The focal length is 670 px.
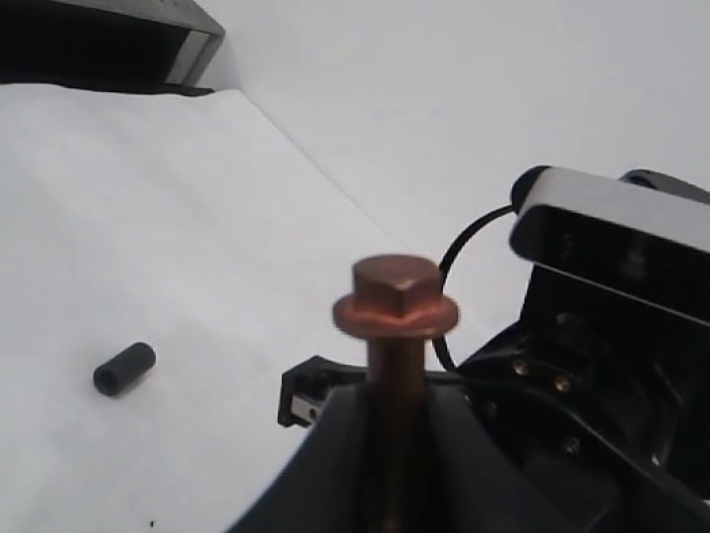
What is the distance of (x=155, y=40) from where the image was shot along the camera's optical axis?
71.8 cm

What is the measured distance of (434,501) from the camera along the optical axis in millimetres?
95

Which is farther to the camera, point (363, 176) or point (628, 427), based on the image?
point (363, 176)

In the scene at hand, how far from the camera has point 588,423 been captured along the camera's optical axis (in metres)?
0.172

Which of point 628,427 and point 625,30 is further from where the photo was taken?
point 625,30

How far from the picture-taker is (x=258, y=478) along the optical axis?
39.5 centimetres

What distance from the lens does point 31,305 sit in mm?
387

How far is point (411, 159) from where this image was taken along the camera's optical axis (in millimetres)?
763

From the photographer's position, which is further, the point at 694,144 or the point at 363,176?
the point at 363,176

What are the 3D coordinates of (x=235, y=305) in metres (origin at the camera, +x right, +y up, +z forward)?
(-0.090, -0.029, 0.507)

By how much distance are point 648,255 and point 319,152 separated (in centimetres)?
67.0

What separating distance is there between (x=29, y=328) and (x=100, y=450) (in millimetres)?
82

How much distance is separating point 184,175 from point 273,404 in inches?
9.99

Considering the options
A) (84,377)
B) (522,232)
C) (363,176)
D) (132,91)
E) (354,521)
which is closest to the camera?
(354,521)

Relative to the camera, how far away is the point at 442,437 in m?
0.095

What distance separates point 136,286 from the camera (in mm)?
453

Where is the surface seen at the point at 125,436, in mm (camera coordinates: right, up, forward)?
(-120, -89, 360)

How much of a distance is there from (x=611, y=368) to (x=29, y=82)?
1.837 feet

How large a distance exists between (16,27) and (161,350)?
32.4 centimetres

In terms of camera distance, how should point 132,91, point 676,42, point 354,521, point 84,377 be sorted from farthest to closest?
point 132,91, point 676,42, point 84,377, point 354,521

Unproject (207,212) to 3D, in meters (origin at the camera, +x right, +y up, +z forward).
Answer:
(-0.127, 0.047, 0.585)

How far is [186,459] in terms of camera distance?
0.374 m

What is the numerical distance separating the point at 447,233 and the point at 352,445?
0.685 meters
